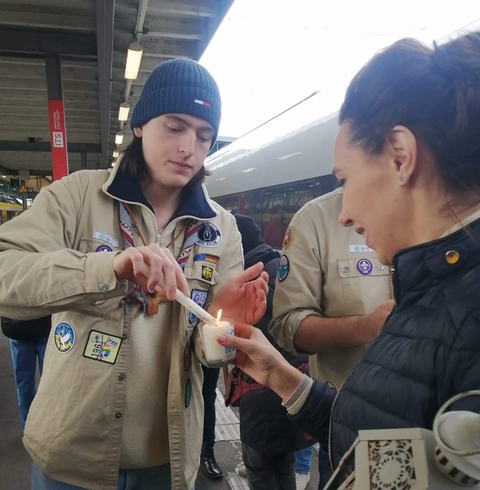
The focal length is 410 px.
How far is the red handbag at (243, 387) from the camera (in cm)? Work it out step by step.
Endpoints: (235, 366), (235, 407)
True size ≈ 21.4 cm
Size in the image = 407 - 366 = 41 px
Distance from the camera = focal length × true size / size in the image = 410 × 21.4 / 41 = 214.0 cm
